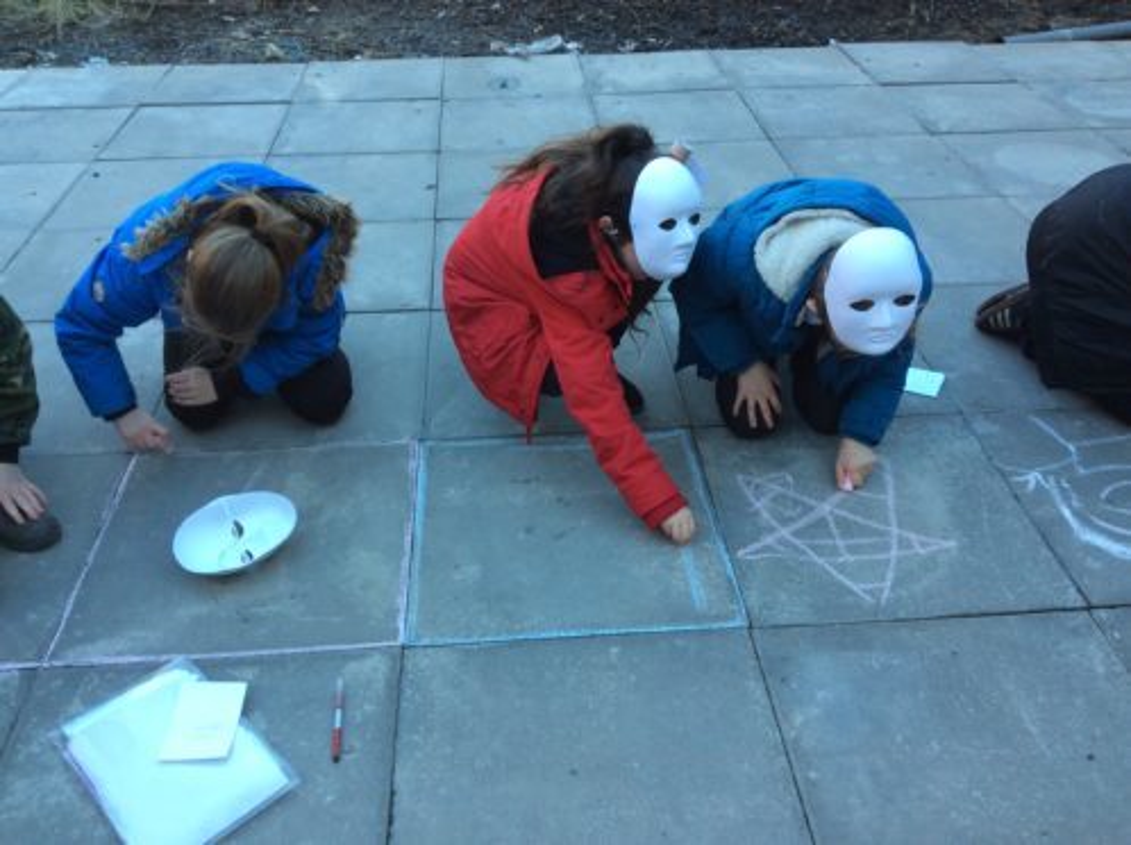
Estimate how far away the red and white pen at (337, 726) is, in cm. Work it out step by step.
Edge pixels: (339, 679), (335, 763)
Real span parallel to the image plane ≈ 19.2 cm
Span in pixels = √((339 - 335)² + (763 - 679)²) = 84 px
Focal length ≈ 940 px
Depth = focal length × real span / span in pixels = 940 × 19.2 / 84 = 214.9 cm
